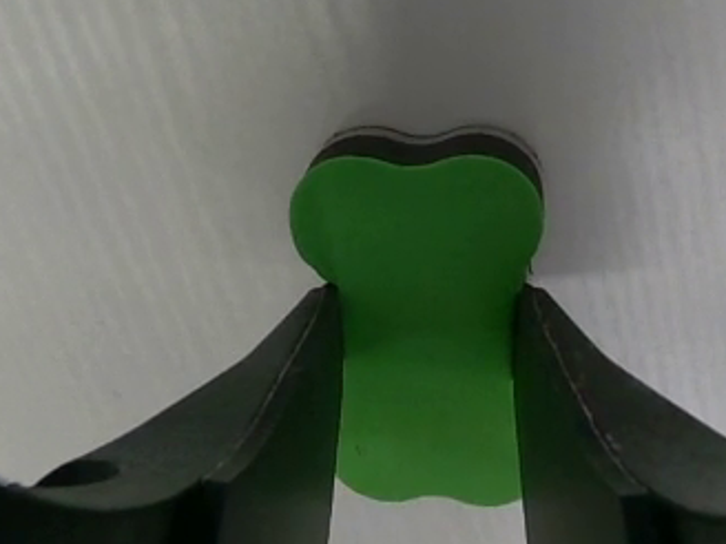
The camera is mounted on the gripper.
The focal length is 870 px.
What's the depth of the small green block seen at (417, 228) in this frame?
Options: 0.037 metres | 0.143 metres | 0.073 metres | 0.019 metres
0.143 metres
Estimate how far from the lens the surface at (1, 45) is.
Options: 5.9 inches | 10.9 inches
5.9 inches
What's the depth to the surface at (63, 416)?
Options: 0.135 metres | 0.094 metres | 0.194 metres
0.194 metres
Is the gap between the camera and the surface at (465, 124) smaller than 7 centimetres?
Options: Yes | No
No
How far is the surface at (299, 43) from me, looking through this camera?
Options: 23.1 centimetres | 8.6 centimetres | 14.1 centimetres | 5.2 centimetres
14.1 centimetres
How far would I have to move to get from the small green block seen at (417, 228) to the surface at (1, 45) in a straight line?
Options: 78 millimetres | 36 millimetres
78 millimetres
